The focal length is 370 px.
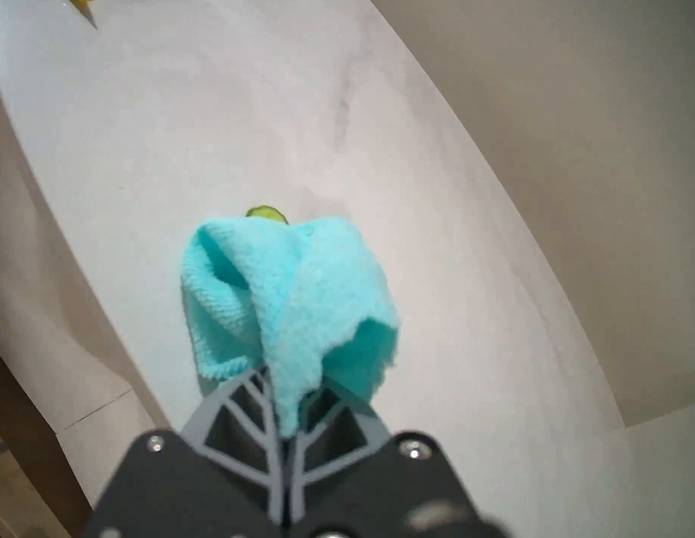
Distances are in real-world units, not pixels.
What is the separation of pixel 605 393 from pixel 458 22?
0.909m

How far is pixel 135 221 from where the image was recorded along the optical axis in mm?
129

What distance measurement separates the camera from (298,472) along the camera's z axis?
0.224 ft

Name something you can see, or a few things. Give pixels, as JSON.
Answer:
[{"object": "turquoise cloth", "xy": [283, 301]}, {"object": "cucumber slice", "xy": [267, 213]}]

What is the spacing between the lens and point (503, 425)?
0.964 ft

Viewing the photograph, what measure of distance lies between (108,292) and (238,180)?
0.316ft

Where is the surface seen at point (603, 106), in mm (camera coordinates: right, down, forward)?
(607, -375, 816)

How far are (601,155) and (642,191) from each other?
0.439ft

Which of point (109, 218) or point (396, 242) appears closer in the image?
point (109, 218)

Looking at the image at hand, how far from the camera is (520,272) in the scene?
570 mm

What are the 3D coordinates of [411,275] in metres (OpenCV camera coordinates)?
(0.050, 0.005, 0.286)

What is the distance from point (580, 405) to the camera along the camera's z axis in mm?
524

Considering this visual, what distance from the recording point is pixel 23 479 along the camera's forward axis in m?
0.512

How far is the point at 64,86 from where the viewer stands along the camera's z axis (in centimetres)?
12.7

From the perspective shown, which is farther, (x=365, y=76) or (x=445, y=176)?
(x=445, y=176)

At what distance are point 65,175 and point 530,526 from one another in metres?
0.368

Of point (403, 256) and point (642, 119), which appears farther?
point (642, 119)

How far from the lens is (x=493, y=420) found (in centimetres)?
28.4
